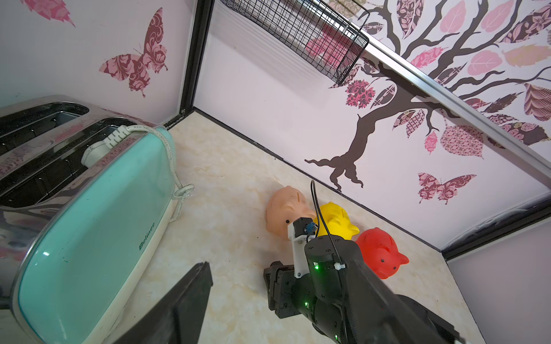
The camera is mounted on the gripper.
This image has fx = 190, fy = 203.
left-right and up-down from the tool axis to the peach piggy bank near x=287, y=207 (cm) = right by 2.4 / down by 17.9
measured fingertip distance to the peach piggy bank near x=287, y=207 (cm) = 33.0
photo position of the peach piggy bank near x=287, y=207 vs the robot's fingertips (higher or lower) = higher
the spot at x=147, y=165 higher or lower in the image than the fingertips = higher
